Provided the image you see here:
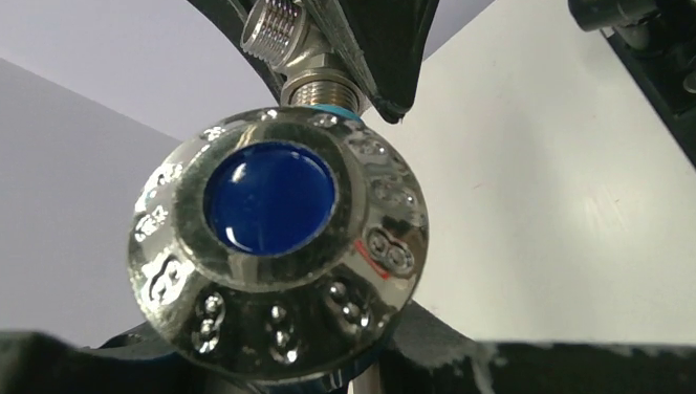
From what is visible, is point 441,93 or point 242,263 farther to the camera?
point 441,93

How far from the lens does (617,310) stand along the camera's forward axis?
0.441m

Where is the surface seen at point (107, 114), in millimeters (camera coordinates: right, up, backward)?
(-475, 162, -873)

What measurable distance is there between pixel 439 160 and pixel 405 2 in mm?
555

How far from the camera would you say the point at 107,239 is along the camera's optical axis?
0.755 meters

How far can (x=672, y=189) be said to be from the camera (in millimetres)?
446

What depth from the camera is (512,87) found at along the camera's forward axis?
24.95 inches

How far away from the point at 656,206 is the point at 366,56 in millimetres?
441

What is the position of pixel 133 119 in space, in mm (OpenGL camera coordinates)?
(-440, 158, -911)

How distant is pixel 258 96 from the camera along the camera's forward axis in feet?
2.944

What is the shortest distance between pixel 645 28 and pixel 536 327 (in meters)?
0.320

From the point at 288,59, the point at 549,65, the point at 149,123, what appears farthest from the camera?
the point at 149,123

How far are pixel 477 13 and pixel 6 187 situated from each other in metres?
0.813

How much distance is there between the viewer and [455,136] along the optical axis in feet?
2.233

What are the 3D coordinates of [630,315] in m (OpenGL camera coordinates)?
(0.263, -0.111, -0.431)

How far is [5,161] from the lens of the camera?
0.697 m

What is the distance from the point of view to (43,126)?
2.525 ft

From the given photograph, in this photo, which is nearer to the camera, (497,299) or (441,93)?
(497,299)

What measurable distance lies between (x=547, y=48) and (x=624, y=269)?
1.027ft

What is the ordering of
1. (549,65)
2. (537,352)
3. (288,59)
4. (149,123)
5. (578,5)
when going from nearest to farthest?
(537,352) < (288,59) < (578,5) < (549,65) < (149,123)

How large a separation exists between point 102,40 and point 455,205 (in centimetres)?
65.5

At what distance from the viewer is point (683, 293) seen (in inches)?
16.08
